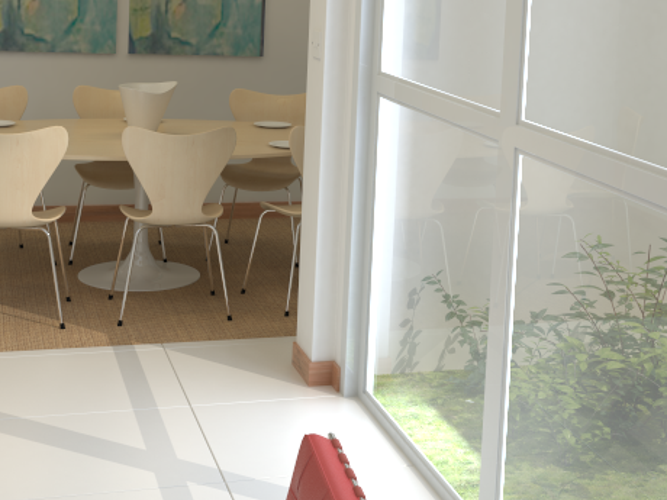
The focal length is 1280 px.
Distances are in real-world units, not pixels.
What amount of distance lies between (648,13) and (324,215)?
239 centimetres

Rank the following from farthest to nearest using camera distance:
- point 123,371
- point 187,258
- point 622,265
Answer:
point 187,258 > point 123,371 > point 622,265

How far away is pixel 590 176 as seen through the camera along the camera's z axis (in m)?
3.09

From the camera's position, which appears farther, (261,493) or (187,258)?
(187,258)

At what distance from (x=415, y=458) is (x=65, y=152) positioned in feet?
8.07

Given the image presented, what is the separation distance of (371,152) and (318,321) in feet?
2.43

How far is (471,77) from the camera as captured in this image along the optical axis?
386 centimetres

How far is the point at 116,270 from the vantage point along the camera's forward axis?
628 centimetres

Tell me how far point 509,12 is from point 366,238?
157 centimetres

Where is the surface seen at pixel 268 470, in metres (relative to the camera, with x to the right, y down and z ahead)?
(-0.21, 0.72, 4.39)

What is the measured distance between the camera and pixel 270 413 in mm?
4889

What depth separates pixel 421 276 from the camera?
14.3ft

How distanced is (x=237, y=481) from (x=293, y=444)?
366 millimetres

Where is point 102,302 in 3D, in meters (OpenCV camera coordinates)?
(-1.09, 0.24, 6.28)

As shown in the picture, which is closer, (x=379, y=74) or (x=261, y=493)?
(x=261, y=493)

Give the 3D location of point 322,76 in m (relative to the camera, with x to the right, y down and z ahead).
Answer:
(-0.04, -0.67, 4.93)

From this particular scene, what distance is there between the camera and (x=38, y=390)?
5.06 metres

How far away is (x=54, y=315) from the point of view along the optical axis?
6.05 m

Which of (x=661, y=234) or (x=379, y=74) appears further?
(x=379, y=74)

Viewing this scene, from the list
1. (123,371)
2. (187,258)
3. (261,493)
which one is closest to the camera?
(261,493)

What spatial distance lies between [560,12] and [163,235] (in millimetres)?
4734

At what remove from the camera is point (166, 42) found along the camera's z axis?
25.6ft

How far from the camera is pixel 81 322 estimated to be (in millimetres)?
5948
